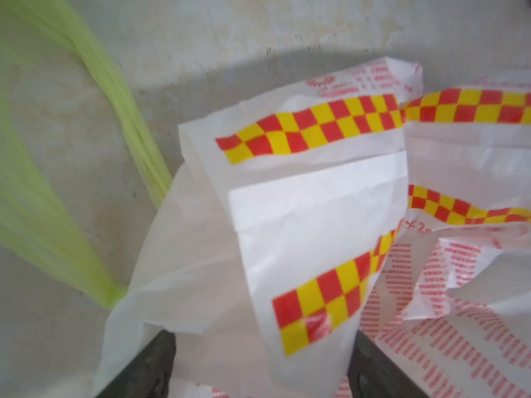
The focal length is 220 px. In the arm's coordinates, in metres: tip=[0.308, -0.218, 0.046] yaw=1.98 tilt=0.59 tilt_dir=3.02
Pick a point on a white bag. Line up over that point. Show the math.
White bag: pixel (464, 315)
Spot straight below the gripper: (237, 310)
Gap right in the picture ≈ 0.123 m
Gap up in the picture ≈ -0.006 m
Picture right, in the arm's axes = (cos(yaw), sin(yaw)) = (cos(1.98), sin(1.98)) = (-0.398, 0.917)
Picture up, in the arm's axes = (-sin(yaw), cos(yaw)) = (-0.917, -0.398)
Move = gap right * picture right + gap up * picture up = 0.123 * (-0.398, 0.917) + (-0.006) * (-0.917, -0.398) = (-0.043, 0.115) m
Goal = tip + move = (0.308, -0.218) + (-0.043, 0.115) = (0.265, -0.103) m
Length of the move = sqrt((-0.043)^2 + 0.115^2) = 0.123 m
Lined up already (within 0.02 m)? 0.123 >= 0.02, so no
